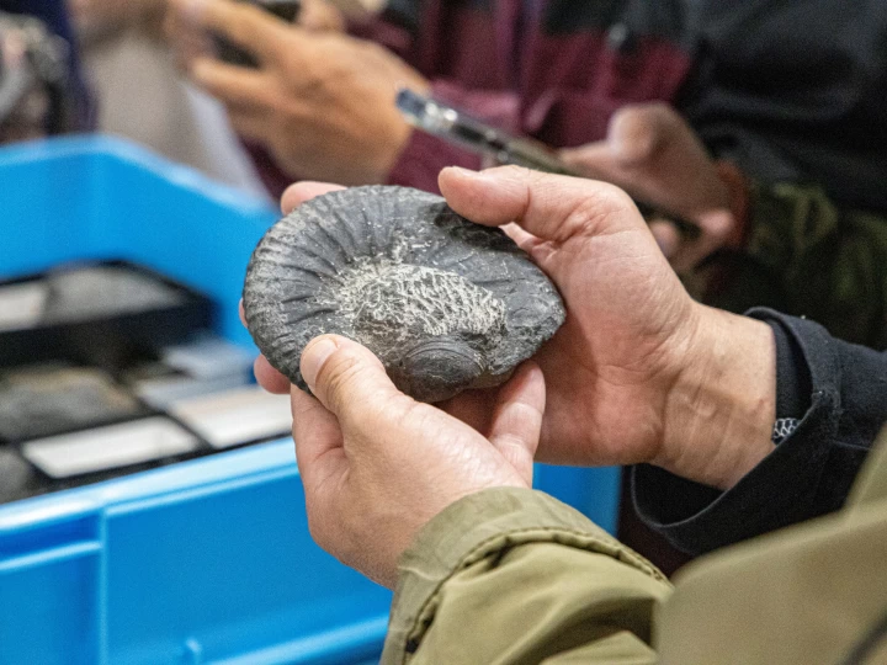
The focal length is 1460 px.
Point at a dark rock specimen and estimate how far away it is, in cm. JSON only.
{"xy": [399, 291], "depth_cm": 53.2}
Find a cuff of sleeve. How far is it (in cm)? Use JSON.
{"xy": [482, 542], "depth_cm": 44.1}
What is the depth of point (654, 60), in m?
0.792
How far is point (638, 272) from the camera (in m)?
0.566
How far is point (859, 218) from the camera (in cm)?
73.8
